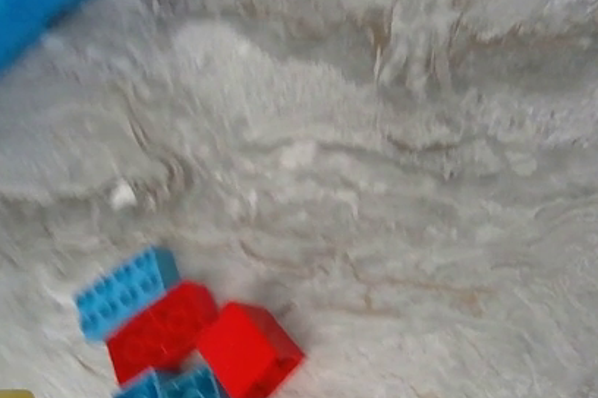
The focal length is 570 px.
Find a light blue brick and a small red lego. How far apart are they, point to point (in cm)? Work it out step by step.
Light blue brick: pixel (142, 278), depth ≈ 33.0 cm
Small red lego: pixel (159, 337), depth ≈ 31.5 cm
Offset in the image plane ≈ 3.3 cm
Depth offset = 33.0 - 31.5 = 1.5 cm
Distance = √(offset in the image plane² + depth offset²) = √(3.3² + 1.5²) = 3.6 cm
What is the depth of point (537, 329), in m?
0.252
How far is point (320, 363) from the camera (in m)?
0.292
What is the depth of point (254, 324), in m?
0.283
